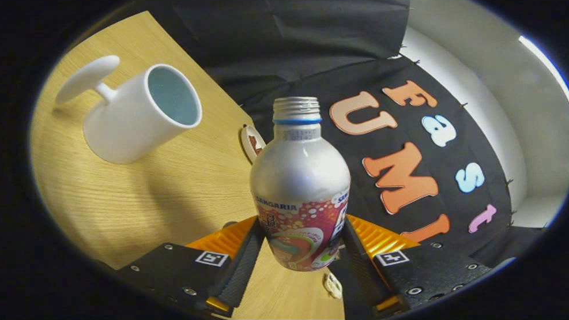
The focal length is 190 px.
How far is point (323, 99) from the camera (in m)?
0.94
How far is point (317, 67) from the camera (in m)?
0.89
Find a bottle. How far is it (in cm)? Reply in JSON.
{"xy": [299, 177], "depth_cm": 9.7}
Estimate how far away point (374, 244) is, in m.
0.09
